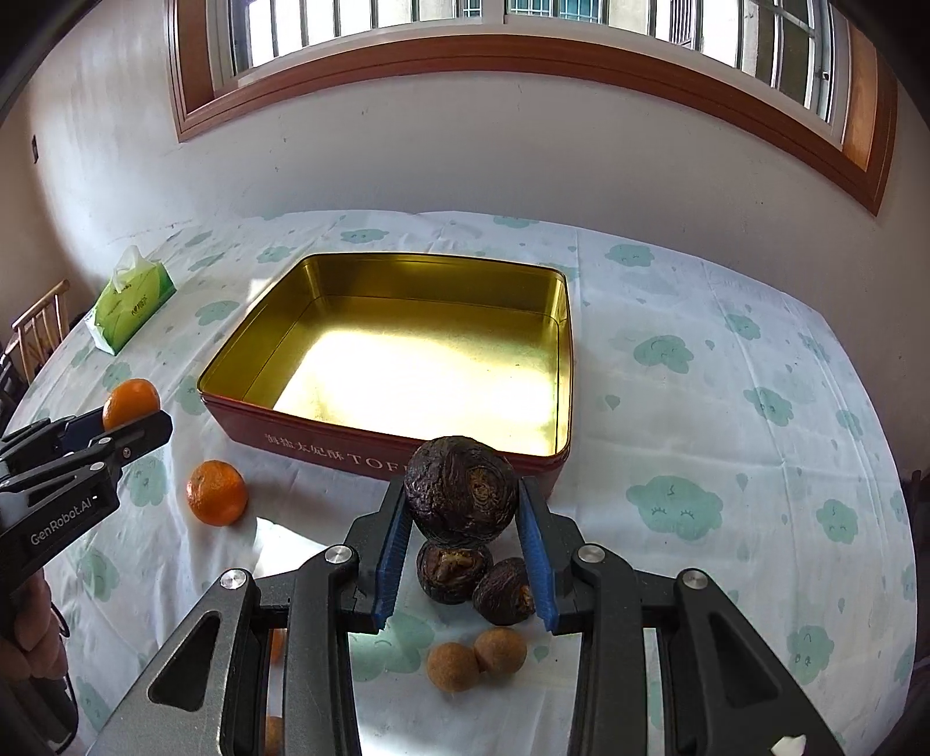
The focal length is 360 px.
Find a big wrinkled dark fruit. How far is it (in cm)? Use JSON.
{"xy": [460, 489], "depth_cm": 10.3}
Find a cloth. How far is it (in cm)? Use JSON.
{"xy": [731, 447], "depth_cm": 21.3}
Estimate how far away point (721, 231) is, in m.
0.45
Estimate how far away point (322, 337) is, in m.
0.29
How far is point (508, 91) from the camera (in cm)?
39.7
